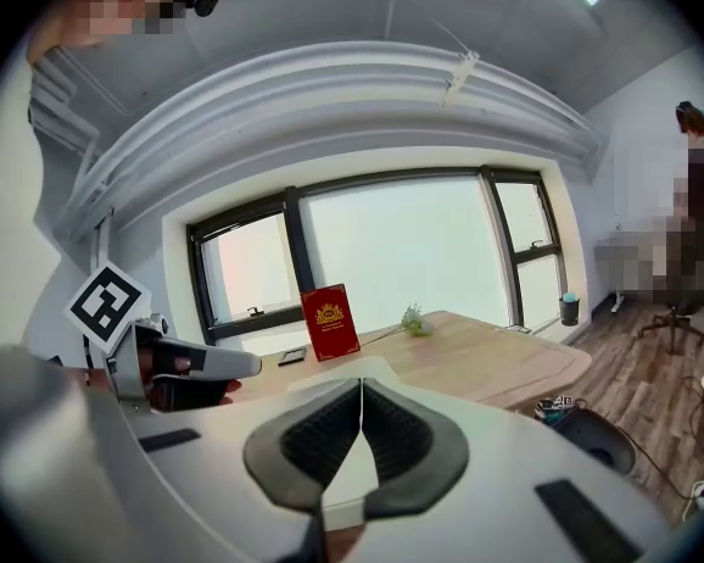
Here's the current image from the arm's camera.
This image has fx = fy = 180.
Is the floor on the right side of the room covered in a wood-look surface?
Yes, the floor on the right has a wood-look surface.
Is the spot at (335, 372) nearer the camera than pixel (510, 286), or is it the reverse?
the spot at (335, 372)
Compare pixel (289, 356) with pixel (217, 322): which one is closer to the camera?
pixel (289, 356)
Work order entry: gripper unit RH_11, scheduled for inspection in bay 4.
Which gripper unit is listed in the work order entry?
RH_11
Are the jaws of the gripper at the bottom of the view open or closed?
Closed at the tips
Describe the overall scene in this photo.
A wooden table stands in front of a wide, dark-framed window in a room with pale walls and large pipes near the ceiling. On the table are an upright red item with gold decoration, a small green plant and a small dark flat object. A gripper fills the foreground, another device with a black-and-white square marker is on the left, and a person is partly visible at the far right.
